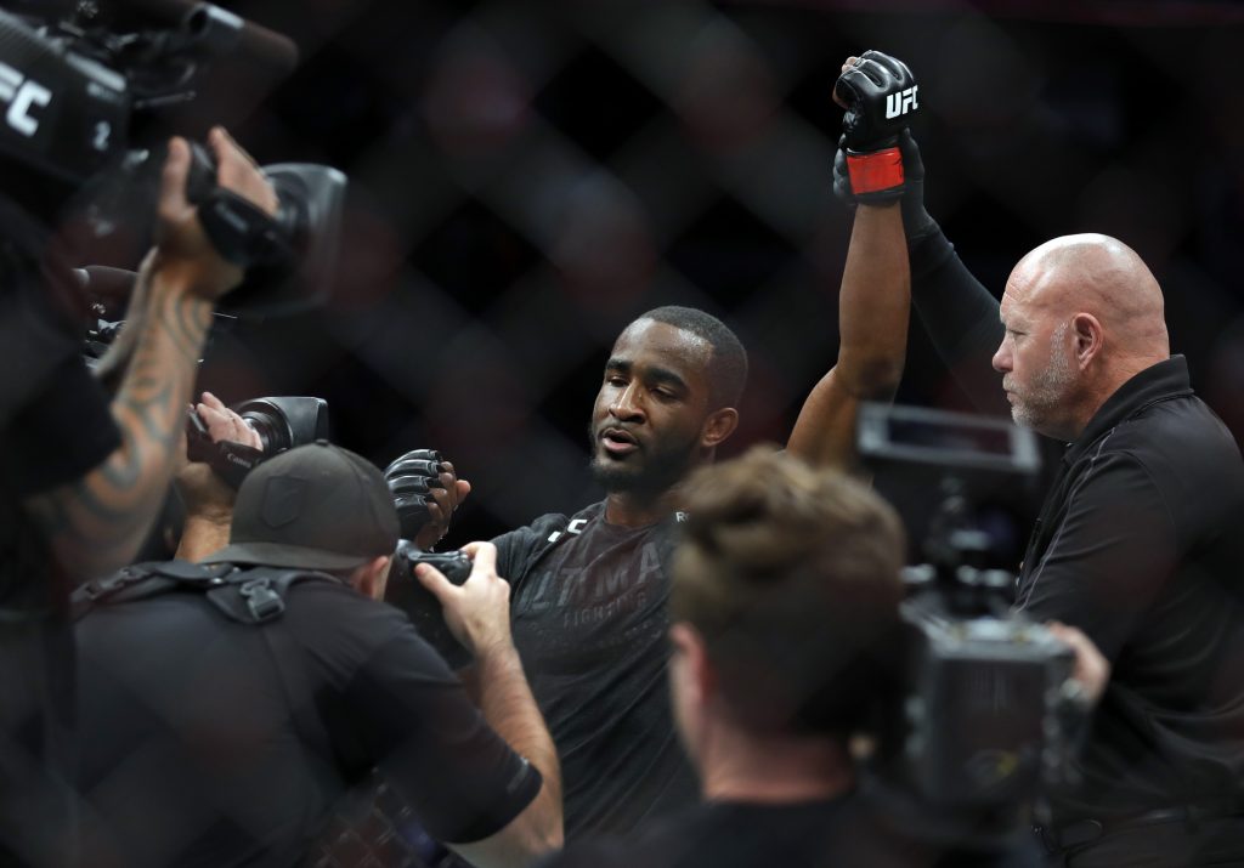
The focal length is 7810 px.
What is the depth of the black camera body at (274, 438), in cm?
842.9
